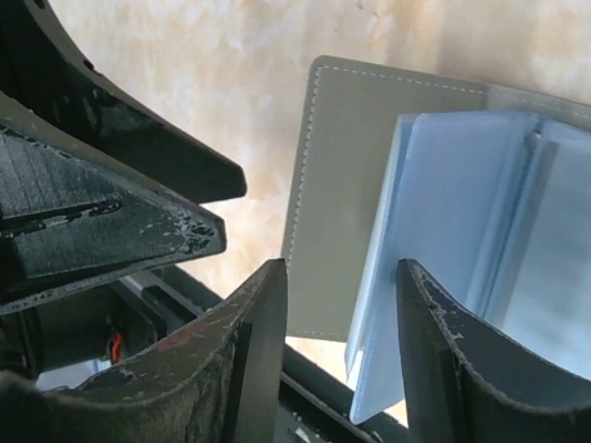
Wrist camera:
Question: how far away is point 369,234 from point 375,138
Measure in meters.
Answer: Roughly 0.033 m.

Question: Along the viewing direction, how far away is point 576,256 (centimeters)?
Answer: 16.6 cm or so.

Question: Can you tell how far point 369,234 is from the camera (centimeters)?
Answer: Roughly 18.8 cm from the viewpoint.

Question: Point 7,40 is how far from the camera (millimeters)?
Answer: I'd say 220 mm.

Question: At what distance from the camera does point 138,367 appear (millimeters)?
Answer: I'd say 81 mm.

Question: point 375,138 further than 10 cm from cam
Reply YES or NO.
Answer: YES.

